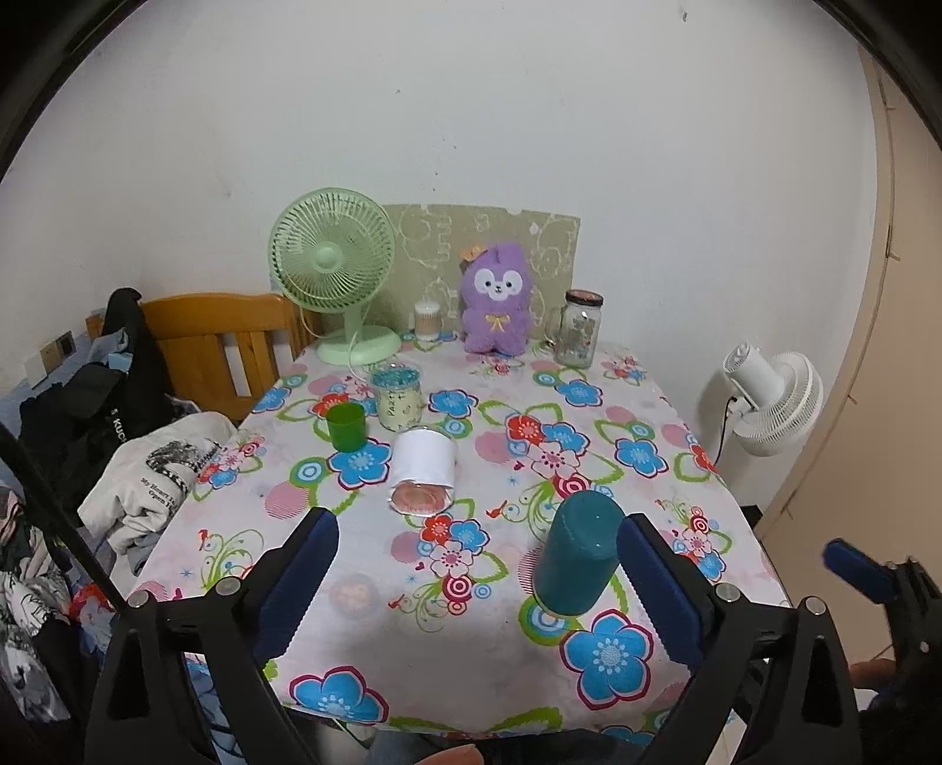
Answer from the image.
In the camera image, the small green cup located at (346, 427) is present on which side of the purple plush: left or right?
left
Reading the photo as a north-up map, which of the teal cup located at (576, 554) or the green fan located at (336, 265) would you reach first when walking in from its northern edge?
the green fan
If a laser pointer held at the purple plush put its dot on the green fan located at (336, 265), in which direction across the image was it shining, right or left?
left
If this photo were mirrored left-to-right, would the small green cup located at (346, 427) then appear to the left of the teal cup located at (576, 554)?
no
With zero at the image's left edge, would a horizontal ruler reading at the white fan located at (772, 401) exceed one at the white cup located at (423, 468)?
yes
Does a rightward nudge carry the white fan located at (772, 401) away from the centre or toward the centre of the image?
away from the centre
